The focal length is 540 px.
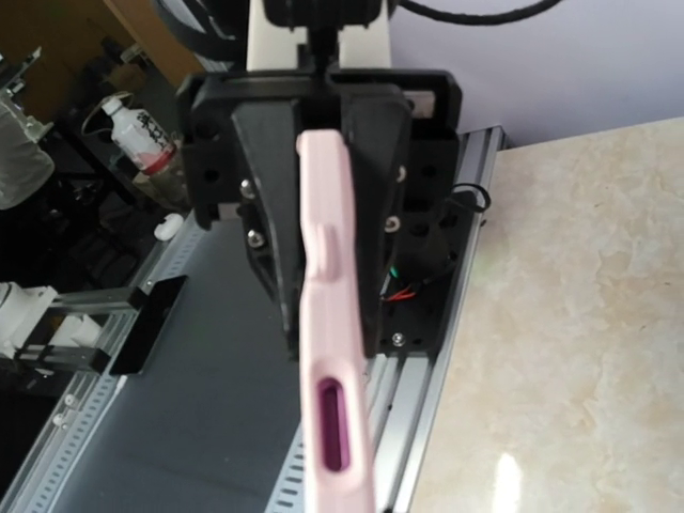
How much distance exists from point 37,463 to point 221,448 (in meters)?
0.340

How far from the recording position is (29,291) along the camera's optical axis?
0.938 metres

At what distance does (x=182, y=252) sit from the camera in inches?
32.94

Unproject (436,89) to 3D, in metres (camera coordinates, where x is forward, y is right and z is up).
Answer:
(0.185, 0.035, 0.059)

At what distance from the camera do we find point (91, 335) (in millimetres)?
816

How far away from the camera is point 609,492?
0.309 m

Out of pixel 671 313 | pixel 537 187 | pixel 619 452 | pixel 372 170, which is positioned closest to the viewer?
pixel 372 170

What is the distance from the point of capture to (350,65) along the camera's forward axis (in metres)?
0.194

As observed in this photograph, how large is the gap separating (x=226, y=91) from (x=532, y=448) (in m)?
0.317

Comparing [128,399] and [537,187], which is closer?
[537,187]

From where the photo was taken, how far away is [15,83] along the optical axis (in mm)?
2975

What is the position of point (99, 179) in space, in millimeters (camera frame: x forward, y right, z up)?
(3401, -1557, 512)

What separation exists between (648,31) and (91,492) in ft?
2.544

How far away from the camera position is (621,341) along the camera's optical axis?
0.374 m

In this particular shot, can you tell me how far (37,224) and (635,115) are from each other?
9.841 ft

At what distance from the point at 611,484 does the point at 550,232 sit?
241mm

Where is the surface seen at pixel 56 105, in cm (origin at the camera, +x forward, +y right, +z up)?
(454.4, -255.5, 138.0)

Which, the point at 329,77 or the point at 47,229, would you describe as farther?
the point at 47,229

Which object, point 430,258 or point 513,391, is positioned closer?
point 513,391

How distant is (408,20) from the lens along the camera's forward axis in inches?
22.44

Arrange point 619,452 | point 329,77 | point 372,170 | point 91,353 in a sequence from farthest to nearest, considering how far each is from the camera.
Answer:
point 91,353, point 619,452, point 329,77, point 372,170

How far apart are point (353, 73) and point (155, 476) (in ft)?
1.616

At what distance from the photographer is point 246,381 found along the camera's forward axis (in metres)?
0.558
